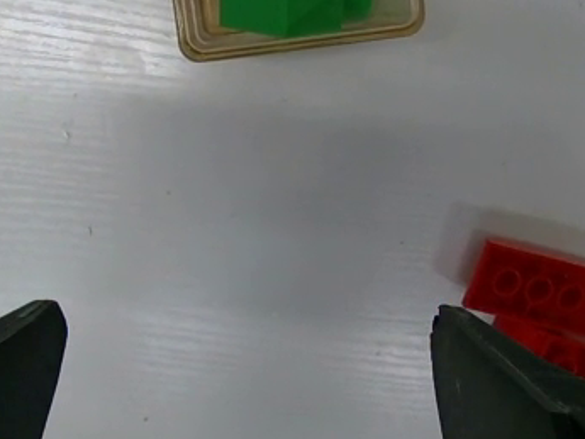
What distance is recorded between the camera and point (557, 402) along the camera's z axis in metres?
0.089

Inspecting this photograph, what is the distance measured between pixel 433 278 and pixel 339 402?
0.076 meters

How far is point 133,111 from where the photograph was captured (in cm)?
28.0

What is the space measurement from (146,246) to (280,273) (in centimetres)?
6.2

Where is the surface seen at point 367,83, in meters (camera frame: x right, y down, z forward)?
(0.032, -0.058, 0.289)

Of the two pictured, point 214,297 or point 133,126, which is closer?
point 133,126

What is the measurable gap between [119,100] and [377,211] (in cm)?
12.2

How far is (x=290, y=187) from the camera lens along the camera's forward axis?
0.296 metres

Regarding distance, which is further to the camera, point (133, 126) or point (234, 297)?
point (234, 297)

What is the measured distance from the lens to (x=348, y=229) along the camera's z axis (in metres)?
0.304

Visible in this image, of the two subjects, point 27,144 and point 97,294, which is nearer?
point 27,144

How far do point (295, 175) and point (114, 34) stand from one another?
0.314ft

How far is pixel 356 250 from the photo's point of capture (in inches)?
12.10

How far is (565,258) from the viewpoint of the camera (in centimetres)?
32.0

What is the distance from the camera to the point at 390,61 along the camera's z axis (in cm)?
28.7

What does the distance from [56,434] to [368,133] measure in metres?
0.206

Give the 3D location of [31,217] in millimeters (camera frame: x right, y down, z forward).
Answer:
(-114, -1, 286)

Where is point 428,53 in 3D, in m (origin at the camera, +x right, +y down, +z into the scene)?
(0.057, -0.070, 0.288)

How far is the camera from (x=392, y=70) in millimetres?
288

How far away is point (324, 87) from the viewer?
0.941 ft

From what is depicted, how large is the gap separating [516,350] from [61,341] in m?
0.098
